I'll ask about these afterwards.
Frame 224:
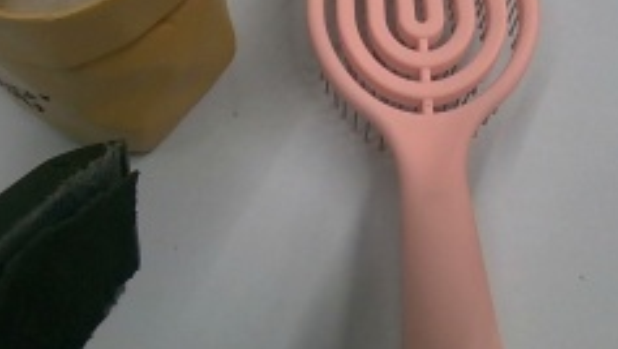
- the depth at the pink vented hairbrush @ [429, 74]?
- about 0.170 meters
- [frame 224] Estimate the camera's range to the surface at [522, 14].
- about 0.167 meters
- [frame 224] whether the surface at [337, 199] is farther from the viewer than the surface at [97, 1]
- yep
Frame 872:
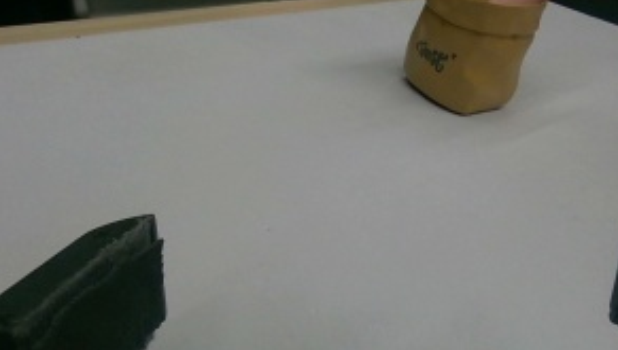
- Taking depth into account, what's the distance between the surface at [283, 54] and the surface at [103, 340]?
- about 0.331 meters
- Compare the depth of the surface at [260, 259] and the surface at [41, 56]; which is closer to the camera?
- the surface at [260, 259]
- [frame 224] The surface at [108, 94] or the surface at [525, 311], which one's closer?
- the surface at [108, 94]
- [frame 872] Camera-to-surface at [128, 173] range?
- about 0.237 meters
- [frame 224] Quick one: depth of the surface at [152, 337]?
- about 0.174 meters
